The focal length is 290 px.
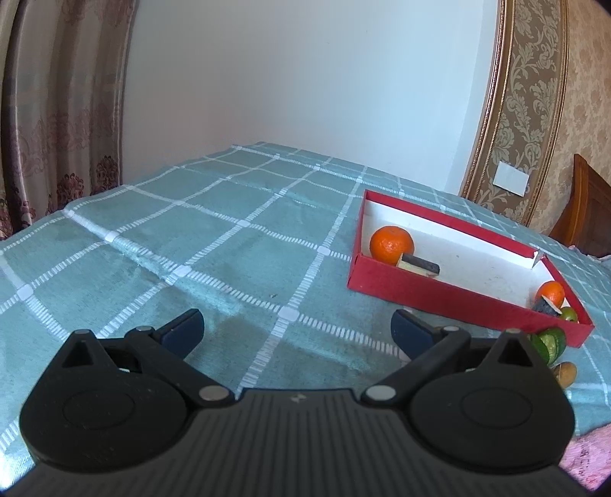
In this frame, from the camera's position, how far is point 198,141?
0.875m

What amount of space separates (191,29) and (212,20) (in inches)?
2.96

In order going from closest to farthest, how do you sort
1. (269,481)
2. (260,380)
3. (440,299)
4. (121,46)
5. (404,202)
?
(269,481), (260,380), (440,299), (404,202), (121,46)

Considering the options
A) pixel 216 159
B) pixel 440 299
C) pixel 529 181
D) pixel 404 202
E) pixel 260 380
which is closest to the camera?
pixel 260 380

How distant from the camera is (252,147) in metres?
0.654

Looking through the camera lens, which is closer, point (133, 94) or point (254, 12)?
point (254, 12)

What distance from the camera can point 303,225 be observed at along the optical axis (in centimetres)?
32.6

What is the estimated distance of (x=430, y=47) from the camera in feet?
2.289

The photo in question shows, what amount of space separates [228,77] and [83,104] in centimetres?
48.1

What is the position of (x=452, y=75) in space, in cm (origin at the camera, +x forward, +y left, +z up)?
(73.4, -52.1, 56.1)

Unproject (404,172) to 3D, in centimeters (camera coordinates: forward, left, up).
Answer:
(90.3, -36.4, 23.9)

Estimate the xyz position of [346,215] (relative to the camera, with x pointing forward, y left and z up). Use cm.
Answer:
(37.5, -6.4, 3.6)

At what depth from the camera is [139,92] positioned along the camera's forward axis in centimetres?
78.0

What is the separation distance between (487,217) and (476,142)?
1.155ft

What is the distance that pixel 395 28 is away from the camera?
680 mm

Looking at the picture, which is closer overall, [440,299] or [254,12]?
[440,299]

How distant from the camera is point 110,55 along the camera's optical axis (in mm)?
653

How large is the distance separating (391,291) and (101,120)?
3.426 ft

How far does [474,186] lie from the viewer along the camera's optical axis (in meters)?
0.815

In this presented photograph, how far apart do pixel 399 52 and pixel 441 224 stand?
27.24 inches

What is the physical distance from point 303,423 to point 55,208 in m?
1.009

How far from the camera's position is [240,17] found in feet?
2.231

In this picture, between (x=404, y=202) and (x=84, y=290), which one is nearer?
(x=84, y=290)
